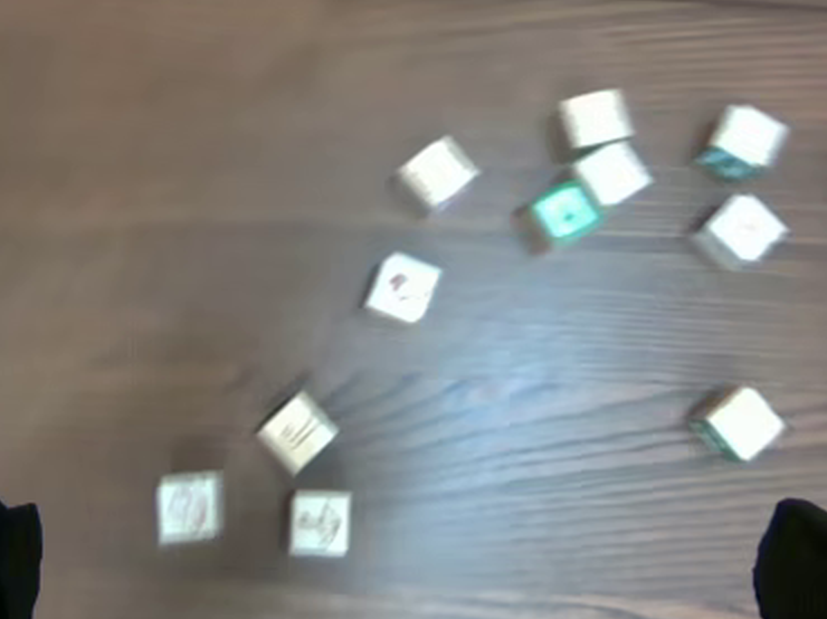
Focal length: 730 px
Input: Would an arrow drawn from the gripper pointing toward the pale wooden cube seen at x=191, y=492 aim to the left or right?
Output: Left
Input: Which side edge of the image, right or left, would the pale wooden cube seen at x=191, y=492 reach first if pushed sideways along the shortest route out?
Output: Left
